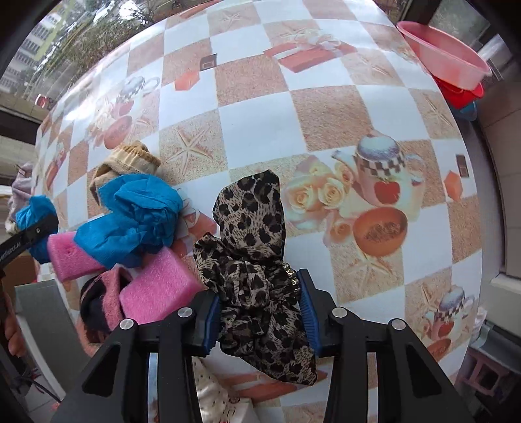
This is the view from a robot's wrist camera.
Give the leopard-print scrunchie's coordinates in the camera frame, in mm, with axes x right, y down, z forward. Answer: -4, 12, 97
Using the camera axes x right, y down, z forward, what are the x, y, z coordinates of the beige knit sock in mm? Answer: -108, -49, 129
